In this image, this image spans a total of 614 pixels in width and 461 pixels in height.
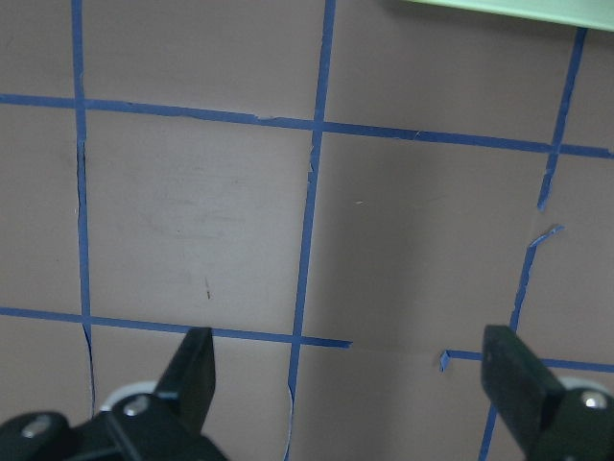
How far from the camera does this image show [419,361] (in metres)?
0.51

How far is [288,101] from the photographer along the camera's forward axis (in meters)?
0.44

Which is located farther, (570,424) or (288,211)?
(288,211)

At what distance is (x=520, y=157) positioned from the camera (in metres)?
0.45

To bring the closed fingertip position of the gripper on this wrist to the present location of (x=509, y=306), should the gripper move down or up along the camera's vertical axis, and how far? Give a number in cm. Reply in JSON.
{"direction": "down", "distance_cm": 4.7}

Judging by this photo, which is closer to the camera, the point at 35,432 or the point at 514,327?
the point at 35,432

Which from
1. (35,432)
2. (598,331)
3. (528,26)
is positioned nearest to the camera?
(35,432)

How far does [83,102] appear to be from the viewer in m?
0.44

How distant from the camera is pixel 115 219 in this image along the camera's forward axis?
1.552 ft

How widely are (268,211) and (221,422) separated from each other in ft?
0.87

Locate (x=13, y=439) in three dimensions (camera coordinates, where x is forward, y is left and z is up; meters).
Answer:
(0.089, 0.060, -0.042)

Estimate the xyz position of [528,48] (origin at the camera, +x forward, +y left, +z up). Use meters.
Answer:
(0.422, -0.201, 0.170)

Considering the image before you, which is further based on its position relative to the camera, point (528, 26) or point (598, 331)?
point (598, 331)

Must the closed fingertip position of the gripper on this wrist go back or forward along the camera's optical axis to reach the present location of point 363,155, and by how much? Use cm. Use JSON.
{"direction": "forward", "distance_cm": 29.2}

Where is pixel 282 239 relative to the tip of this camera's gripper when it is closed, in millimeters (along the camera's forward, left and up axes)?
(316, 46, 27)

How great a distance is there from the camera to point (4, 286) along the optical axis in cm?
49.5

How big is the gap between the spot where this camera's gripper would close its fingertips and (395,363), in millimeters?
379

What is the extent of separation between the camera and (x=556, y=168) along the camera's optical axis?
0.45 meters

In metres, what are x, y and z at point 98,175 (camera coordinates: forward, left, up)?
(0.461, 0.223, 0.055)

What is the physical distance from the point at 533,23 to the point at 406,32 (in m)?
0.12

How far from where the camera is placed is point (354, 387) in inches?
20.48

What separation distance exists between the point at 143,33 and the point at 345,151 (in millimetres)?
224

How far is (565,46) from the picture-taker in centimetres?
42.1

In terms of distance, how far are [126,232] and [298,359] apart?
235 mm

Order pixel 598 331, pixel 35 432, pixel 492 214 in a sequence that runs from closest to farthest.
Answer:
1. pixel 35 432
2. pixel 492 214
3. pixel 598 331

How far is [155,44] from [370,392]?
1.428 ft

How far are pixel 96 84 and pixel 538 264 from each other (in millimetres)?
488
